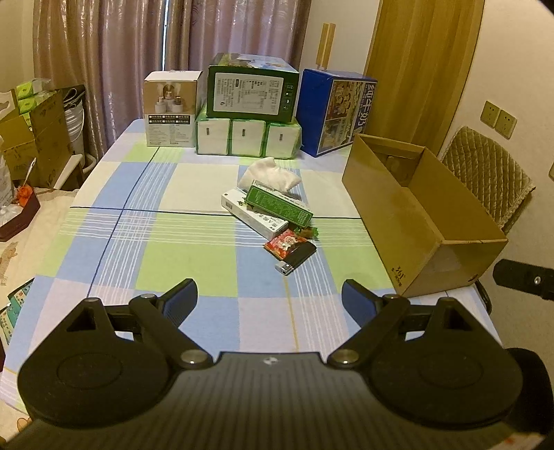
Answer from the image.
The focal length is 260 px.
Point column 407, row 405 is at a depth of 39 millimetres.
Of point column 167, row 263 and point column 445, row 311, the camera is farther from point column 167, row 263.
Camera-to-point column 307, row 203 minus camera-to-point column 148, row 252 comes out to 150 millimetres.
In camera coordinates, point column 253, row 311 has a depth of 325 millimetres.
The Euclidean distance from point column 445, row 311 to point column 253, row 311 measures 280 millimetres.
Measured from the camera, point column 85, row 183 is 467 millimetres away.
